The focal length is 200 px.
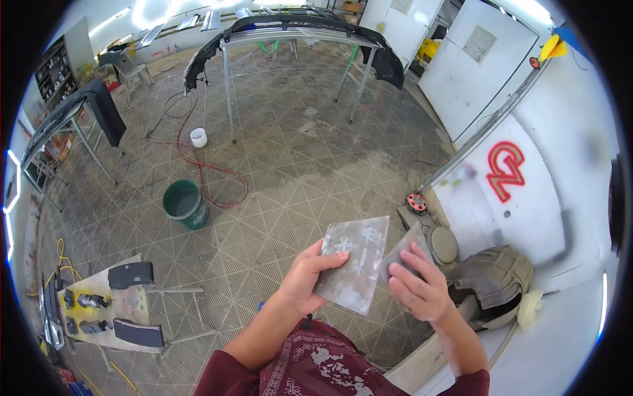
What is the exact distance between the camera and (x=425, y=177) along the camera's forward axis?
209.9cm

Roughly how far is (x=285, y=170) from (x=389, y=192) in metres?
1.018

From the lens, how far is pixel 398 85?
1.694m

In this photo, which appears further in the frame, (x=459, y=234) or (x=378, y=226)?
(x=459, y=234)

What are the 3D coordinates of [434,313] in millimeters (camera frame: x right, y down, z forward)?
(181, 164, 238)

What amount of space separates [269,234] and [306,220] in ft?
1.014

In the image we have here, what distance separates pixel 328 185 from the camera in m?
1.801

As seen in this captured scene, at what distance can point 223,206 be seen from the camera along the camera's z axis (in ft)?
5.073

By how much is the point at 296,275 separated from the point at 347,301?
2.99 inches

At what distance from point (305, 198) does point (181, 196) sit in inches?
39.36

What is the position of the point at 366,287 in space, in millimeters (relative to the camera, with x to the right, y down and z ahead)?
(65, 103, 237)

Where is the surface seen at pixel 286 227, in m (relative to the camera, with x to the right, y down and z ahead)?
(-0.227, 0.168, 1.571)

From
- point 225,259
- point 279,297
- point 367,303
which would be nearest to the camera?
point 367,303

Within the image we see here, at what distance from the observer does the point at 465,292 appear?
110.1 cm

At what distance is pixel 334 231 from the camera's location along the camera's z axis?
12.54 inches

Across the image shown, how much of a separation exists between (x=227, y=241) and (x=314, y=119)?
158.9 centimetres

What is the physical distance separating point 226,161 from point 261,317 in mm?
1758

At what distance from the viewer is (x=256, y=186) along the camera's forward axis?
1.682 metres

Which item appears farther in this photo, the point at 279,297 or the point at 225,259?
the point at 225,259

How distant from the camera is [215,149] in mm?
1776

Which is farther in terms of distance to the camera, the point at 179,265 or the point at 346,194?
the point at 346,194

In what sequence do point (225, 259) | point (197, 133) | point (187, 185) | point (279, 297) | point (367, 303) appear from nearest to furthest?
1. point (367, 303)
2. point (279, 297)
3. point (187, 185)
4. point (225, 259)
5. point (197, 133)

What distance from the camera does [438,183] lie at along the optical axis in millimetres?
1663
